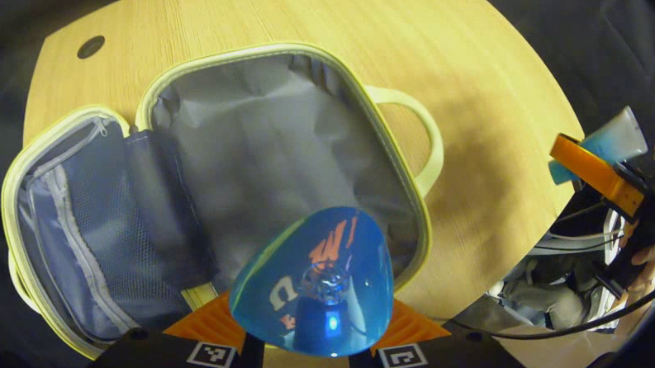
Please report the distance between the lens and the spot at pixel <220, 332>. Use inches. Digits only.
2.9
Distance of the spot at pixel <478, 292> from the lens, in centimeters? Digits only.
26.6
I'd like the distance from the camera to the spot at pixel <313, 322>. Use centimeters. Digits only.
6.8
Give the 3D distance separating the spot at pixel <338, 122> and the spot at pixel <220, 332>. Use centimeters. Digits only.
24.1
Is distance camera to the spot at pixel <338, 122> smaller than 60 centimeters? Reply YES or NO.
YES
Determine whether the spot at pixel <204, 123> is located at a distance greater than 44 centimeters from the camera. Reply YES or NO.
NO
